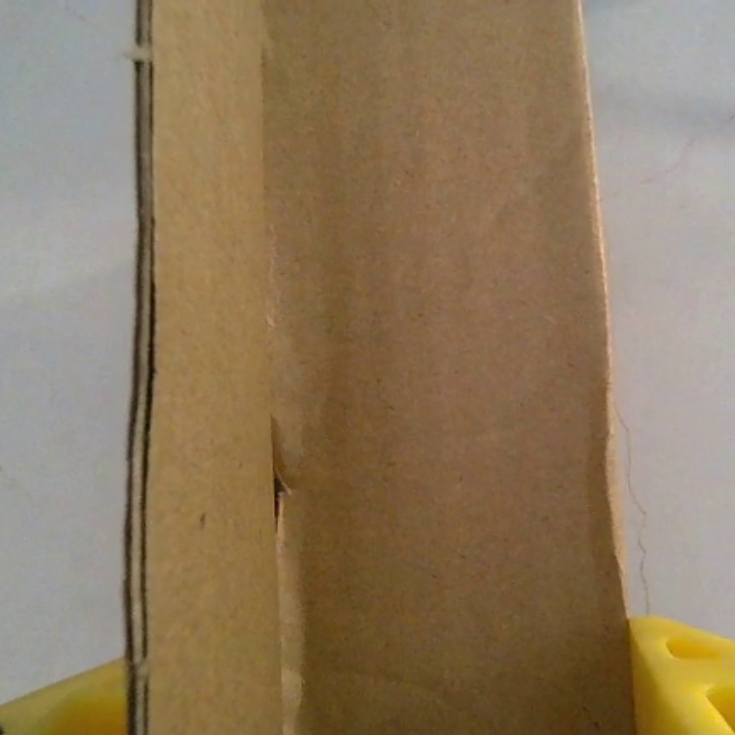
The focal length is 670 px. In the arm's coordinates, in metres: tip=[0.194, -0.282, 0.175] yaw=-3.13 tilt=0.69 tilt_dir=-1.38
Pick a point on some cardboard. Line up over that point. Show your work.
Cardboard: at (420, 295)
Where the gripper would land: (449, 653)
Error right in the picture ≈ -0.001 m
Error up in the picture ≈ 0.049 m
Picture right, in the arm's axes = (cos(yaw), sin(yaw)) = (cos(-3.13), sin(-3.13)) = (-1.000, -0.012)
Picture up, in the arm's axes = (-sin(yaw), cos(yaw)) = (0.012, -1.000)
Move = error right · picture right + error up · picture up = -0.001 · (-1.000, -0.012) + 0.049 · (0.012, -1.000) = (0.002, -0.049) m
Target = tip + move = (0.194, -0.282) + (0.002, -0.049) = (0.196, -0.331) m
Length of the move = √(0.002² + (-0.049)²) = 0.049 m
Lined up already (within 0.02 m)? 0.049 ≥ 0.02, so no
